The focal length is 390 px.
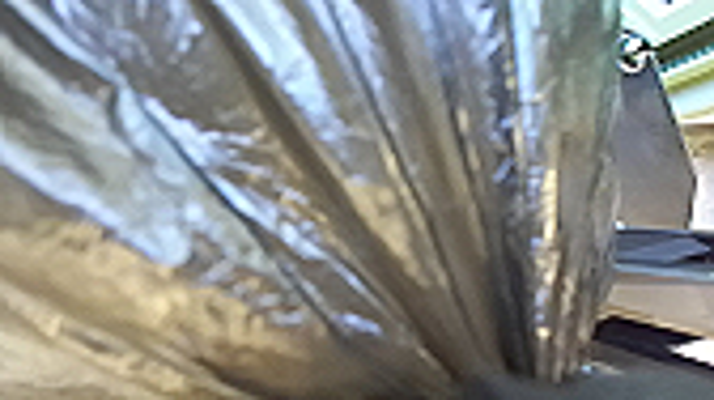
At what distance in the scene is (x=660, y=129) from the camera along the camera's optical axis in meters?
0.63

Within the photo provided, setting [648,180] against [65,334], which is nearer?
[65,334]

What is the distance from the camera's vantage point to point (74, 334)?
0.09 m

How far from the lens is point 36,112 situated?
7.7 centimetres

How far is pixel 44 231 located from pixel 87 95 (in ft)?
0.10

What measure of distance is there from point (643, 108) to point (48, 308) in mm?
785

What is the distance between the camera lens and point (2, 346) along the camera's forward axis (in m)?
0.08

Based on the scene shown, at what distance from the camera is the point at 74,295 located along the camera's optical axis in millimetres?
83

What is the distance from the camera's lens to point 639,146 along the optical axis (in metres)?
0.60

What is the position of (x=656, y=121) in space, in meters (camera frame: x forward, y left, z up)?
(0.637, -0.496, 0.131)

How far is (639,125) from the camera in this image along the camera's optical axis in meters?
0.61

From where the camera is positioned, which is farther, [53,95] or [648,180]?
[648,180]

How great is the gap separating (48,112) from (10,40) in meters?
0.01

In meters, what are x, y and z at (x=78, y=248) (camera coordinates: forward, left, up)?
(0.081, 0.059, -0.010)

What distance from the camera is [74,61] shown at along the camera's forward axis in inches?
3.06

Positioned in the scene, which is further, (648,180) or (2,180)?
(648,180)

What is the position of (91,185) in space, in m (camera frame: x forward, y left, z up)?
(0.080, 0.055, 0.003)

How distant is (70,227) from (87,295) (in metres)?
0.02

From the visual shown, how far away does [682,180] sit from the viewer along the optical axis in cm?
63.8

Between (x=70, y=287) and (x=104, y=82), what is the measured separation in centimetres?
4.4
